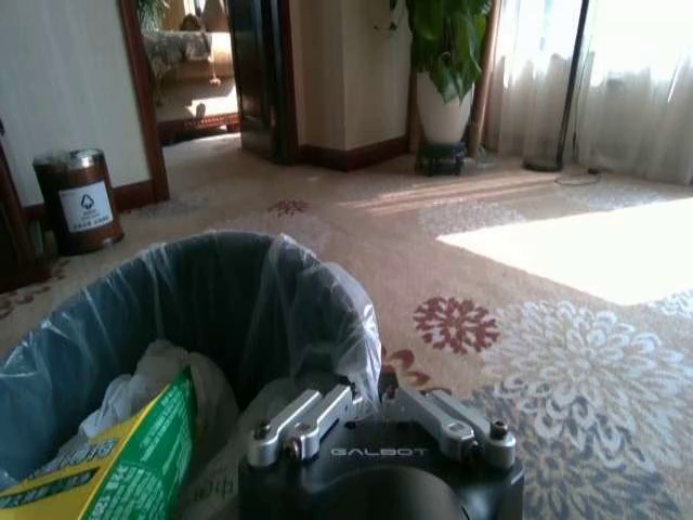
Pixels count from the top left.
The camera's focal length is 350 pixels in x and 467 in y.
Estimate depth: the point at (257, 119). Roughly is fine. 2.5 metres
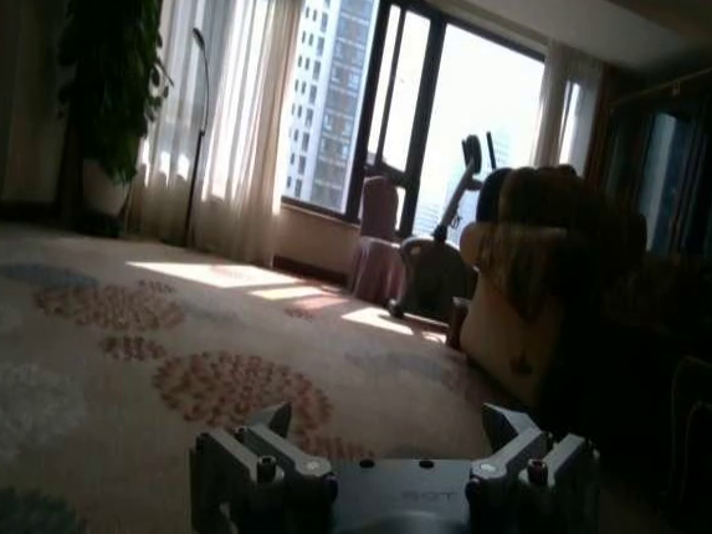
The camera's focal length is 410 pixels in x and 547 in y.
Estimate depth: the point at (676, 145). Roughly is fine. 3.6 metres
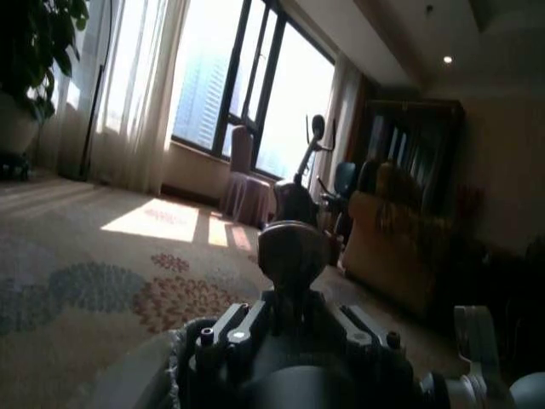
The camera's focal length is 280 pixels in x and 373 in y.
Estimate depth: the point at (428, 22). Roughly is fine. 3.3 metres
